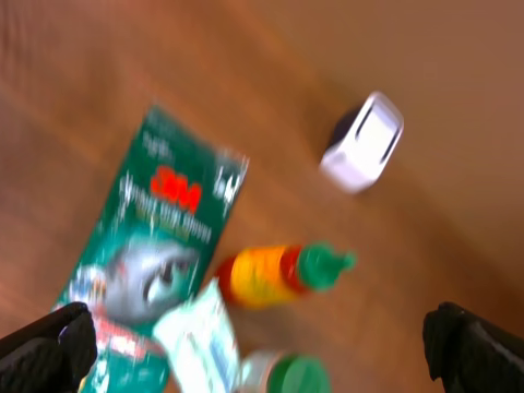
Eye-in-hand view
Question: Turn the image a quarter turn anticlockwise: which of the green round lid at (x=299, y=374) or the bottle at (x=268, y=276) is then nearer the left-hand edge?
Answer: the bottle

Question: If the photo is revealed on screen with a downward wipe, which of the green round lid at (x=299, y=374) or the bottle at (x=268, y=276) shows up first?
Answer: the bottle

